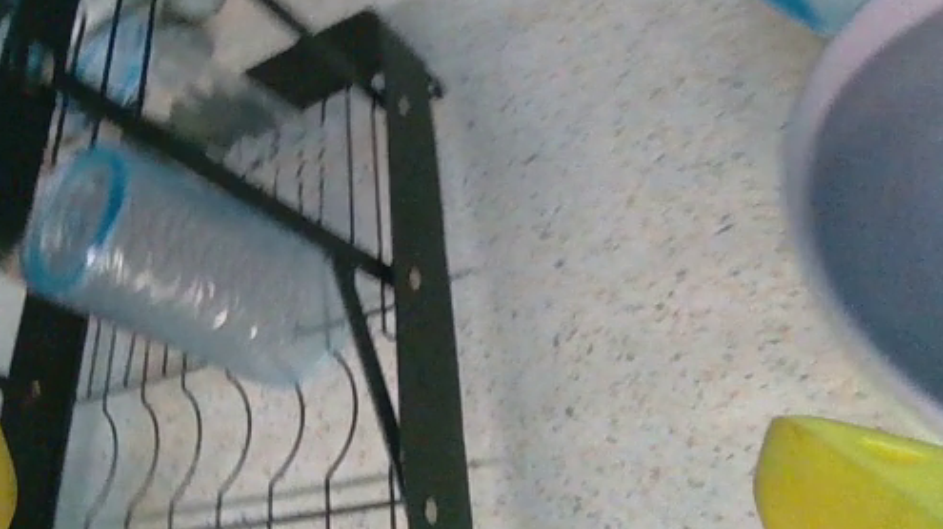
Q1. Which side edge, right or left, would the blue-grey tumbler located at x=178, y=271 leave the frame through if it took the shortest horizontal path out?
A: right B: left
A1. B: left

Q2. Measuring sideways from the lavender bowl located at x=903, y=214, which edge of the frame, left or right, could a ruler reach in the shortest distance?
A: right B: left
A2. A: right

